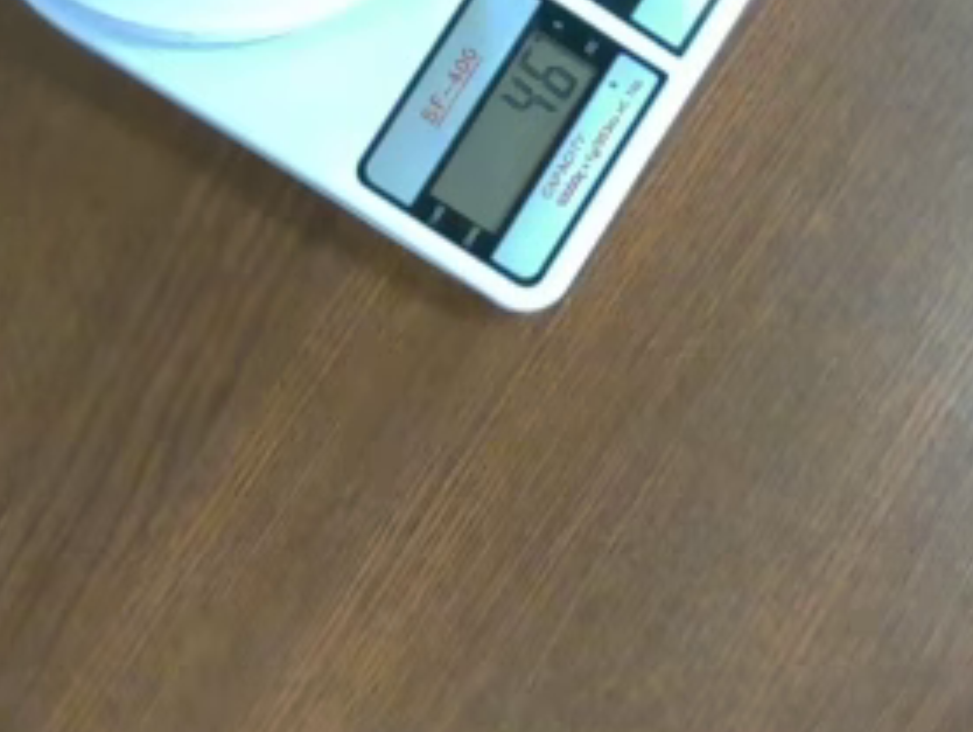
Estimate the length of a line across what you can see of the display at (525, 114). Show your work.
Real size ≈ 5.1 cm
Endpoints: (461, 216), (566, 51)
Apparent size = √((566 - 461)² + (216 - 51)²) = 196 px
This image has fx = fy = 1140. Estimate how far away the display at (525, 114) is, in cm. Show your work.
Distance from the camera = focal length × real size / apparent size = 1140 × 5.1 / 196 = 29.7 cm
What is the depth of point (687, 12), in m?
0.30
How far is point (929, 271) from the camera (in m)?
0.31
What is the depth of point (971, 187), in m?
0.31
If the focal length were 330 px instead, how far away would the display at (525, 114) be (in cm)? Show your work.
Distance from the camera = focal length × real size / apparent size = 330 × 5.1 / 196 = 8.6 cm
